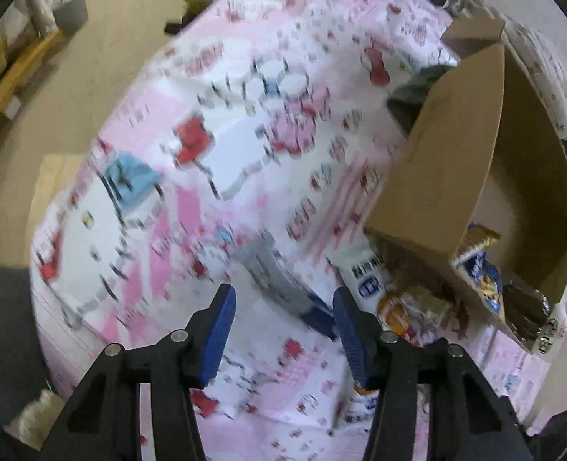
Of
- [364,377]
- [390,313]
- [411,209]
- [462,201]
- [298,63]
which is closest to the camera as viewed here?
[364,377]

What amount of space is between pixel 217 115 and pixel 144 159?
0.063m

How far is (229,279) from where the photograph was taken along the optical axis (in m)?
0.146

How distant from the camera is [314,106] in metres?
0.179

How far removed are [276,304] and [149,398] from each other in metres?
0.112

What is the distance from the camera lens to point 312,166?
0.170 meters

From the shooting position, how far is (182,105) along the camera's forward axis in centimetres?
15.6

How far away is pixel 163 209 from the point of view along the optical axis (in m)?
0.139

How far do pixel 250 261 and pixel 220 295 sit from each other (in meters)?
0.043

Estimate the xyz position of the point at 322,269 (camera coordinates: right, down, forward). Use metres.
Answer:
(0.027, 0.027, 0.164)

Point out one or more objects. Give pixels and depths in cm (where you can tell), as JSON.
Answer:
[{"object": "bed sheet", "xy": [243, 138], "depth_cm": 15.8}, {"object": "grey-and-blue snack bar", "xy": [282, 288]}]

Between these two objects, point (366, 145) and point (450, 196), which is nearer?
point (450, 196)

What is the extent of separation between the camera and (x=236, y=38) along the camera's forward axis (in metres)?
0.175

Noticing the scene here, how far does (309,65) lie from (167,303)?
229mm

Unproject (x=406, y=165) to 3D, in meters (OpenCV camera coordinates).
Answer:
(0.095, -0.050, 0.161)

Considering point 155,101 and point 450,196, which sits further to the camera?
point 155,101

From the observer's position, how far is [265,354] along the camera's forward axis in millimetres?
146

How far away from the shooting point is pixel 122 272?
5.02 inches
